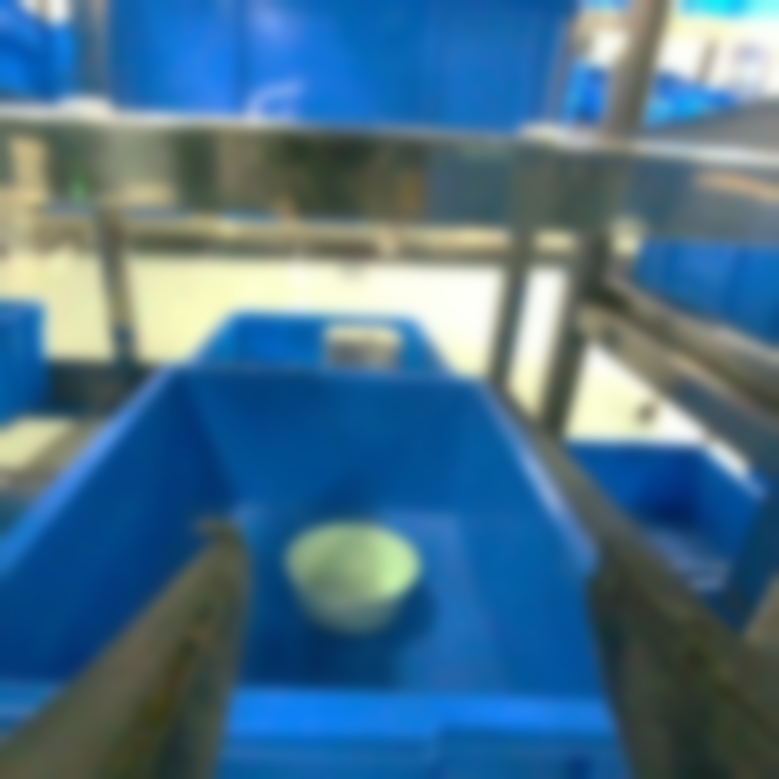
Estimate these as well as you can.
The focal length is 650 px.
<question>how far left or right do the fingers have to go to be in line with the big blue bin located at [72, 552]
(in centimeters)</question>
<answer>Left by 19.9 cm</answer>
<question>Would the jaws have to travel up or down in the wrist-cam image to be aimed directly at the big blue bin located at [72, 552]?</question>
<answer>Down</answer>
